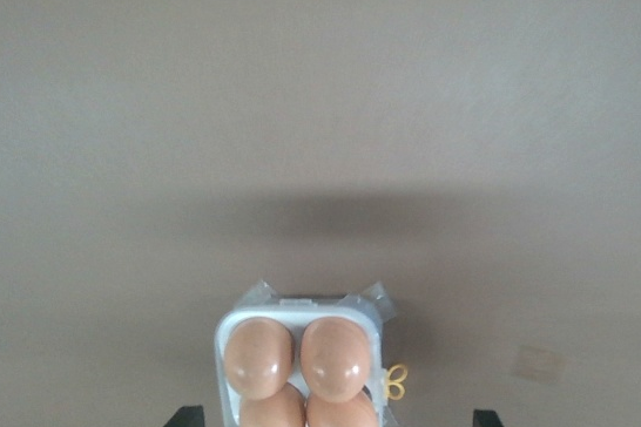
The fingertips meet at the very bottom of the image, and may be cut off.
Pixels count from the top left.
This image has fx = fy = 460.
How close are the fingertips to the egg located at [258, 352], distance-wise (cm)? A rough figure will do. Answer: 11cm
